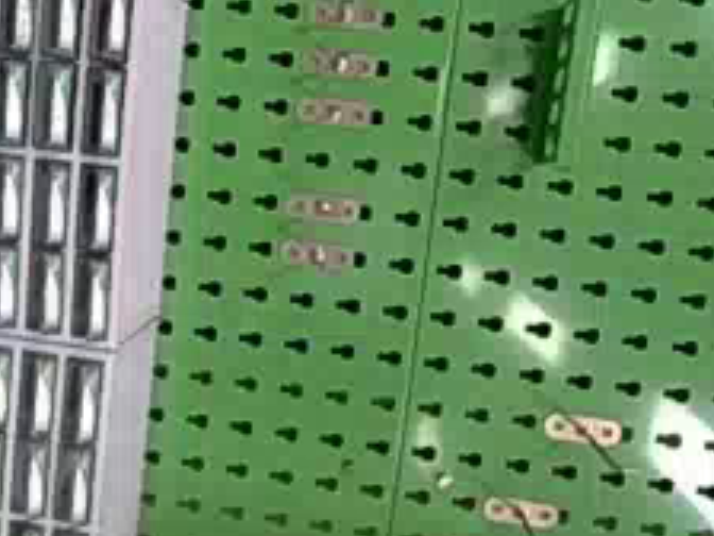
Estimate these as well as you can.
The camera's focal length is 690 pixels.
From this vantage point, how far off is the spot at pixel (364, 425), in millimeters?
762 millimeters
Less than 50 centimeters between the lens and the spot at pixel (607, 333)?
nope
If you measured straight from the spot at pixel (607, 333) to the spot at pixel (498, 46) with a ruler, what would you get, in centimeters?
31.7 centimeters
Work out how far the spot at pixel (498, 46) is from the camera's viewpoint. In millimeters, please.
708 millimeters
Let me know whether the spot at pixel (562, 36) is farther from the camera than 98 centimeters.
nope
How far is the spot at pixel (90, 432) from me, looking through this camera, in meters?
0.592 meters
